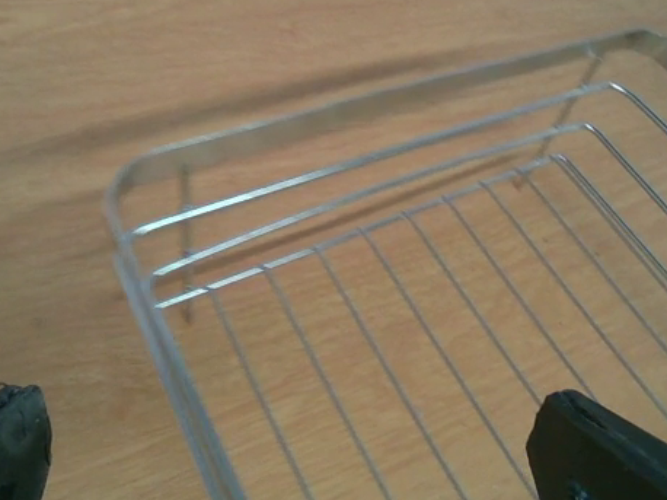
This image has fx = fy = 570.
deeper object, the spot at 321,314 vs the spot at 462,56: The spot at 462,56
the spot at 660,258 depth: 39.2 cm
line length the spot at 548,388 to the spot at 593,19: 37.1 cm
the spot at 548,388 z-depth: 31.7 cm
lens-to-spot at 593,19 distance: 52.5 cm
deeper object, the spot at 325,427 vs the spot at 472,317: The spot at 472,317
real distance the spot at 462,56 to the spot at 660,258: 20.0 cm
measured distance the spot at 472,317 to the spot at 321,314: 8.7 cm
